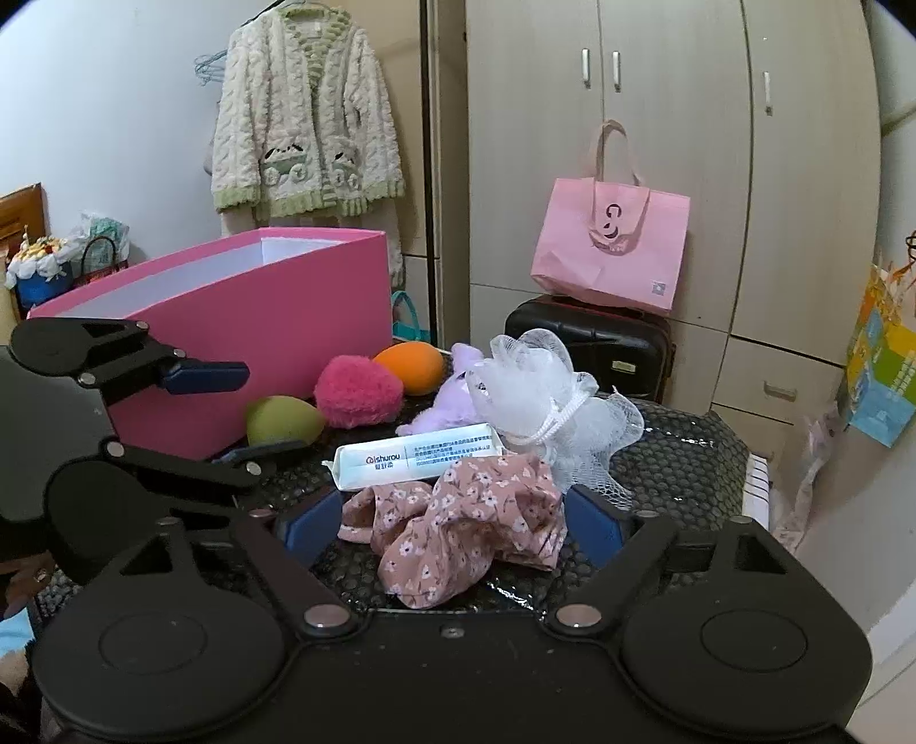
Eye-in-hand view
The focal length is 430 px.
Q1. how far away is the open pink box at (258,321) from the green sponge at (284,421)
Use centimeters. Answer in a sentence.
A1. The estimated distance from the open pink box at (258,321) to the green sponge at (284,421) is 7.5 cm.

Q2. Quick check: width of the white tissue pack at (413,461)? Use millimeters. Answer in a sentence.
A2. A gripper closing on the white tissue pack at (413,461) needs an opening of about 21 mm.

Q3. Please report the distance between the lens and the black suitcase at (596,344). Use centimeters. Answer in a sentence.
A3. The camera is separated from the black suitcase at (596,344) by 80.6 cm.

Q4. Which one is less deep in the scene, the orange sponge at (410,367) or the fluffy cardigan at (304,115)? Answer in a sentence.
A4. Of the orange sponge at (410,367) and the fluffy cardigan at (304,115), the shallower in depth is the orange sponge.

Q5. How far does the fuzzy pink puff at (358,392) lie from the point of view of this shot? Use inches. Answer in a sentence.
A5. The fuzzy pink puff at (358,392) sits 10.6 in from the camera.

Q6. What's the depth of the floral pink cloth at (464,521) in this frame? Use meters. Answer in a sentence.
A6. The z-distance from the camera to the floral pink cloth at (464,521) is 0.148 m.

